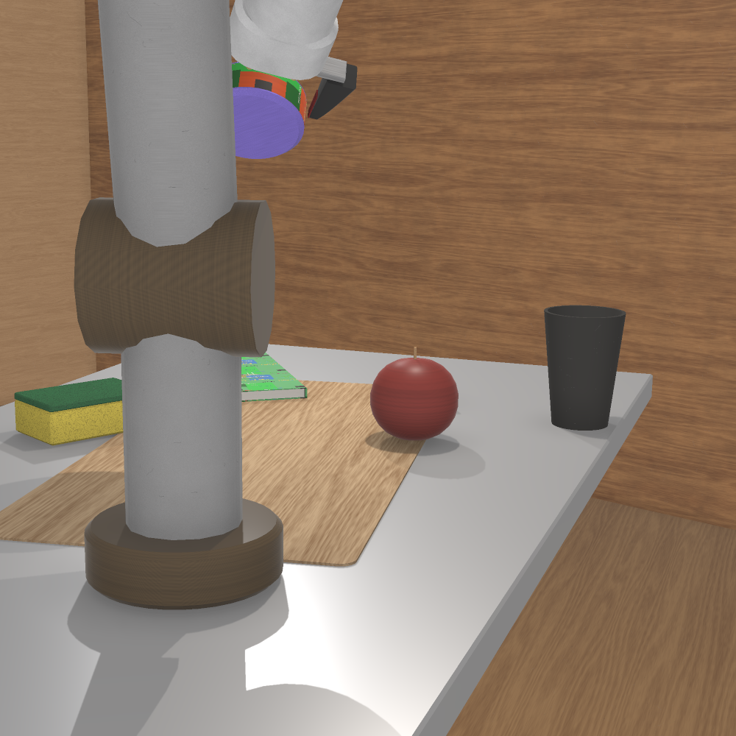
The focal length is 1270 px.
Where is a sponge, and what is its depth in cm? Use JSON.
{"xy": [71, 411], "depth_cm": 109.1}
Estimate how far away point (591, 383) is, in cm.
115.3
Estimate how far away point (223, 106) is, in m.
0.703
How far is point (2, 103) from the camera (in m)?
4.616
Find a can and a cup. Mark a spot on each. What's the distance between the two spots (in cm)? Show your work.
Can: pixel (266, 112), depth: about 99.4 cm
Cup: pixel (582, 363), depth: about 114.8 cm
Offset in the image plane: about 33.5 cm
Depth offset = 114.8 - 99.4 = 15.4 cm
Straight-line distance = sqrt(offset in the image plane^2 + depth offset^2) = sqrt(33.5^2 + 15.4^2) = 36.9 cm
